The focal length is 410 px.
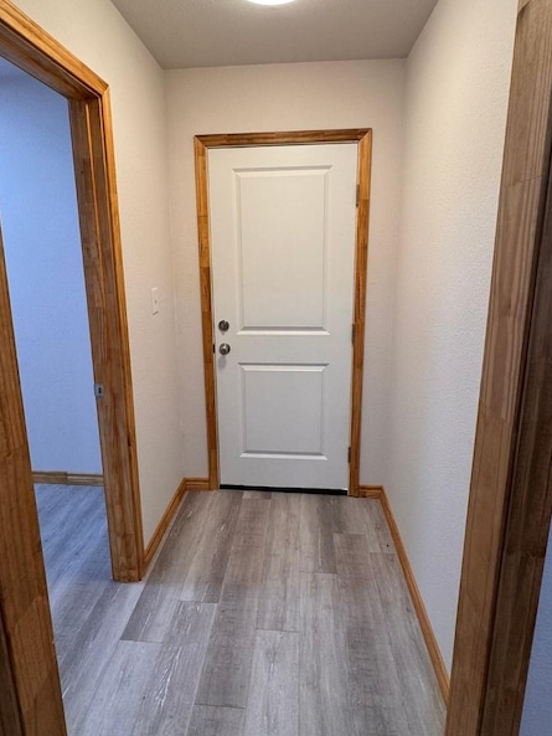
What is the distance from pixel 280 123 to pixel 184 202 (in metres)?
0.64

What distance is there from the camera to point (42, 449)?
2.56m

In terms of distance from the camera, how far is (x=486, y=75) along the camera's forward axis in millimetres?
1092

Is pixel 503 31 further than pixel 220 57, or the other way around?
pixel 220 57

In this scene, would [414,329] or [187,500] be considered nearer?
[414,329]

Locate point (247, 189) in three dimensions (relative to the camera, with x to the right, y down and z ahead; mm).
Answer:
(-154, -948, 2095)

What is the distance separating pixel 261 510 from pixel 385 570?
72 centimetres

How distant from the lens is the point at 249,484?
255 cm

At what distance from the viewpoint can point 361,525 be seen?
226cm

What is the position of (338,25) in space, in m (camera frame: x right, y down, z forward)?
(0.25, -1.41, 1.60)

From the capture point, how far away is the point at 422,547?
66.9 inches

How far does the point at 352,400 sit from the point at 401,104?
60.5 inches

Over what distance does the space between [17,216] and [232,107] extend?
1320 mm

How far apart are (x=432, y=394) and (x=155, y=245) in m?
1.41

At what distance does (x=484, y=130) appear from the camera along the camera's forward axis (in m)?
1.12

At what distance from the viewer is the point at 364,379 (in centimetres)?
233

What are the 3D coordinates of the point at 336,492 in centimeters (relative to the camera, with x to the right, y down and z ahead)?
(35, 72, 253)

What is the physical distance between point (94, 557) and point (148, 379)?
902mm

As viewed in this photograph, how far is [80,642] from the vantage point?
1.59m

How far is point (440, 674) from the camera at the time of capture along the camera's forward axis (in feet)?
4.77

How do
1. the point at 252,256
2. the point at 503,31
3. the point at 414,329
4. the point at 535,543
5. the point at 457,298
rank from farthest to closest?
the point at 252,256, the point at 414,329, the point at 457,298, the point at 503,31, the point at 535,543

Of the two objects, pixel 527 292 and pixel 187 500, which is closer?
pixel 527 292

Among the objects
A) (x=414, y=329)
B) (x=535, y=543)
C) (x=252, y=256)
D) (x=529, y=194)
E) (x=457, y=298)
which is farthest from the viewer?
(x=252, y=256)
